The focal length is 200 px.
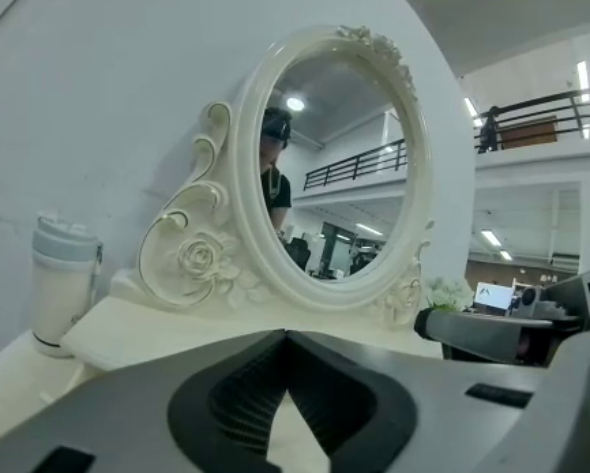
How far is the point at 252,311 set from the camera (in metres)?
0.336

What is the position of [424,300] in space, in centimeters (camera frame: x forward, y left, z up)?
(56.5, -39.7, -20.1)

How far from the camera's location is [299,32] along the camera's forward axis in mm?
314

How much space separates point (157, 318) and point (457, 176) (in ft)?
3.665

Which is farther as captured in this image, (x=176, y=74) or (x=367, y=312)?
(x=367, y=312)

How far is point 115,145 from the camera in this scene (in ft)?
0.836

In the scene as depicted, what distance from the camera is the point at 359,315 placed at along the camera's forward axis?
0.448 metres

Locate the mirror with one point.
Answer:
[331,166]

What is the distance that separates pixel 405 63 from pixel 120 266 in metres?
0.830

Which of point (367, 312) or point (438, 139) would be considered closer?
point (367, 312)

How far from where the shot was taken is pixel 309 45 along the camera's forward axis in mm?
329

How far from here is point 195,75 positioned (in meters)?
0.298

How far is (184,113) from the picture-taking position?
0.987ft

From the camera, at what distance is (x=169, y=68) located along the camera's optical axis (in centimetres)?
27.4

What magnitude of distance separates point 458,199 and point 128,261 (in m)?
1.131

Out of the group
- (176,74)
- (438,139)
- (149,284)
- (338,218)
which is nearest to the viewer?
(149,284)

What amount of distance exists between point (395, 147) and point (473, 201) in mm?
780

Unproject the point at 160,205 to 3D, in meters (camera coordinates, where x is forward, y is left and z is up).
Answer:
(0.301, 0.224, 0.050)
